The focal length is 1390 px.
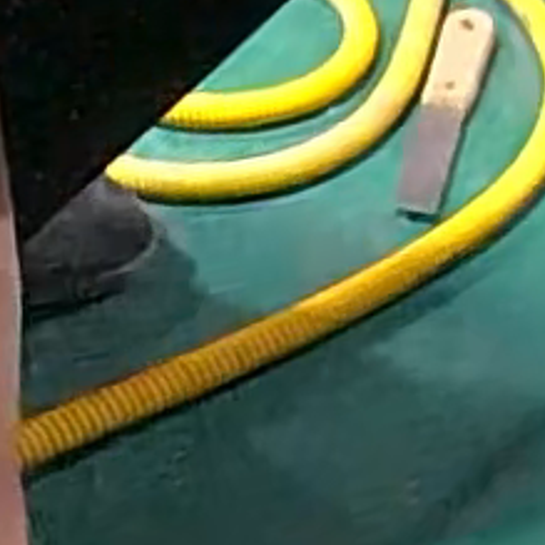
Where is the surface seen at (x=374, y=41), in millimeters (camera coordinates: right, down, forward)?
(60, -137, 815)

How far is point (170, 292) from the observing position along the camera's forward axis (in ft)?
2.191

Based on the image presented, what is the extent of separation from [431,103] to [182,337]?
211 mm

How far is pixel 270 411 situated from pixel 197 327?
0.250 ft

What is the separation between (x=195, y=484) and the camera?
568 mm

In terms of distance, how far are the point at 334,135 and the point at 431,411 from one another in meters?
0.207

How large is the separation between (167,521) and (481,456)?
14.1 centimetres

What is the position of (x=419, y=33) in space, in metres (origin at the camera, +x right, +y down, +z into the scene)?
(0.086, -0.141, 0.810)

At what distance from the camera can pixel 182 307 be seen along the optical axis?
0.665 meters

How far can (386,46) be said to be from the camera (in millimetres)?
810

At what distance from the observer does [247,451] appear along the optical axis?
582mm

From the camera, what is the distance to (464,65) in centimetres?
78.7

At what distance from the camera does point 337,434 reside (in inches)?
23.49

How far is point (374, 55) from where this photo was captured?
80.9cm

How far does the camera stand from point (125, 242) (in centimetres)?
67.7

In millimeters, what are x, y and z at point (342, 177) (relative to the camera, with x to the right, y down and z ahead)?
(37, -50, 730)
